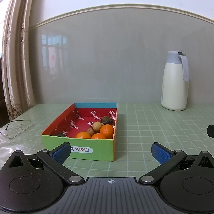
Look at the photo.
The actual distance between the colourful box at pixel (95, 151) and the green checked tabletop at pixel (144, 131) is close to 0.187 m.
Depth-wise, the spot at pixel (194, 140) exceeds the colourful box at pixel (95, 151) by 0.043 m.
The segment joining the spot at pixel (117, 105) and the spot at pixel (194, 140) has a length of 0.280 m.
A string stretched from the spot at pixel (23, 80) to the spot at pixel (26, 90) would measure 0.071 m.
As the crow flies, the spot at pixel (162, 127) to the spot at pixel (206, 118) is 0.253 m.
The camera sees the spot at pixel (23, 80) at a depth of 0.652 m.
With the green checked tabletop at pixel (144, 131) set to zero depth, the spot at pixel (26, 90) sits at 0.303 m.
